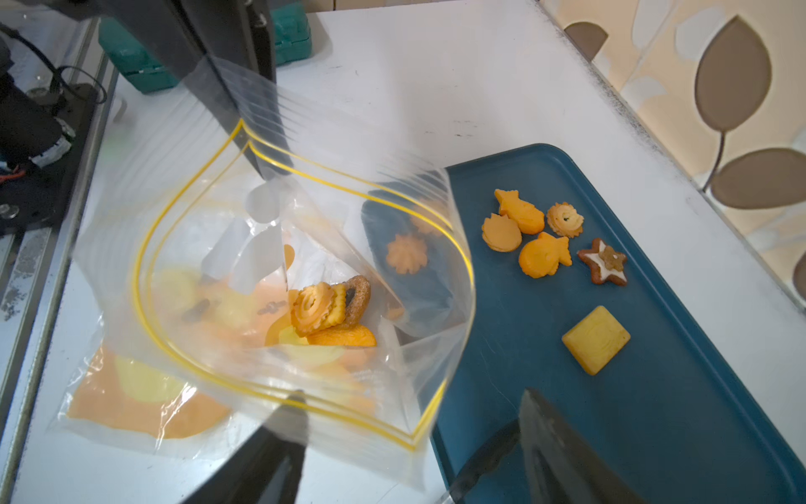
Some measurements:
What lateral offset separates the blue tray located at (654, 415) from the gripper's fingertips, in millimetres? right by 206
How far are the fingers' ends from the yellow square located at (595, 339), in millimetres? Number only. 229
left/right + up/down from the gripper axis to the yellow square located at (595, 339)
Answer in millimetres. right by 164, then down by 93
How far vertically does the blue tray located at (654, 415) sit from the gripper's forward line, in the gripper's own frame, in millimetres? down by 137
